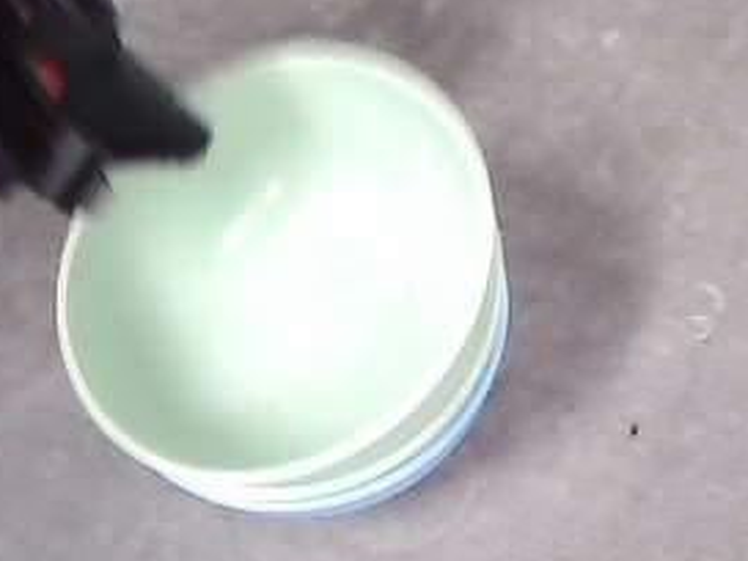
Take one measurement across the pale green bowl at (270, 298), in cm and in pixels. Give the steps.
Actual size: about 14.2 cm
Opposite edges: (123, 449), (448, 101)
Size in the image = sqrt((448 - 123)^2 + (449 - 101)^2) = 476 px
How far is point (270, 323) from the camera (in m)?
0.437
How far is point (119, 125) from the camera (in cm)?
35.2
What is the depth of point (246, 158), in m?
0.417
